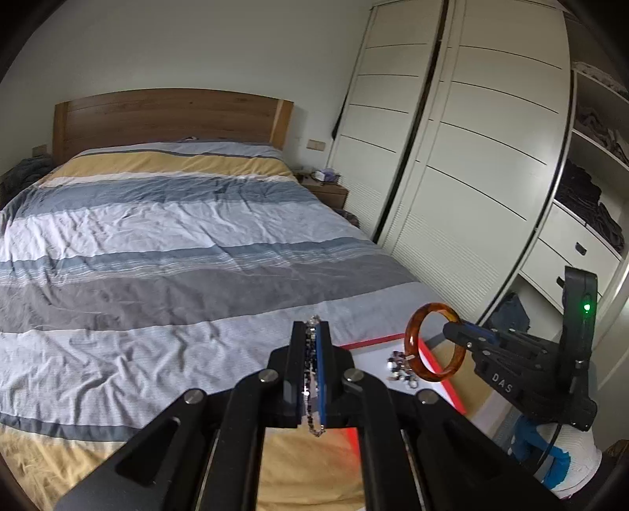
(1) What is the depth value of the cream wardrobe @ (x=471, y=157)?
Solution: 978 millimetres.
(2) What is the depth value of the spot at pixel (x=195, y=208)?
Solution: 755 millimetres.
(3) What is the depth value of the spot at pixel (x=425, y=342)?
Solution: 468 millimetres.
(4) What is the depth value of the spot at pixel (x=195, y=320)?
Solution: 382 millimetres.
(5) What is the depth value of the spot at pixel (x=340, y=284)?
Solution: 575 millimetres.
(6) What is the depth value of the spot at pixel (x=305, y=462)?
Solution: 234 millimetres.
